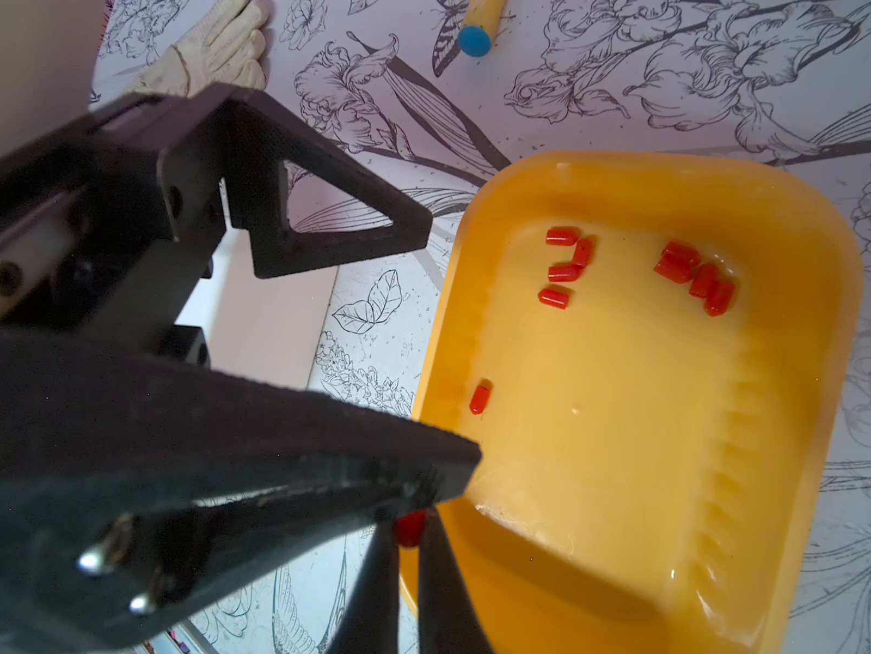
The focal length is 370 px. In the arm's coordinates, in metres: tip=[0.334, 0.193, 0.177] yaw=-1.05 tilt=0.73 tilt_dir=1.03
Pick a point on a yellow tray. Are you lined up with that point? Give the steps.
Yellow tray: pixel (629, 523)
Going straight down, the gripper lands at: (408, 530)
Offset right in the picture ~ 0.069 m
Offset up in the picture ~ -0.039 m
Picture right, in the arm's axes = (cos(yaw), sin(yaw)) = (cos(-1.05), sin(-1.05)) = (0.498, -0.867)
Picture up, in the arm's axes = (-sin(yaw), cos(yaw)) = (0.867, 0.498)
Move = offset right * picture right + offset up * picture up = 0.069 * (0.498, -0.867) + (-0.039) * (0.867, 0.498) = (0.001, -0.079) m
New position = tip + move = (0.334, 0.193) + (0.001, -0.079) = (0.335, 0.114) m
Length of the move = sqrt(0.001**2 + (-0.079)**2) = 0.079 m
Lined up (within 0.02 m)? 0.079 >= 0.02, so no
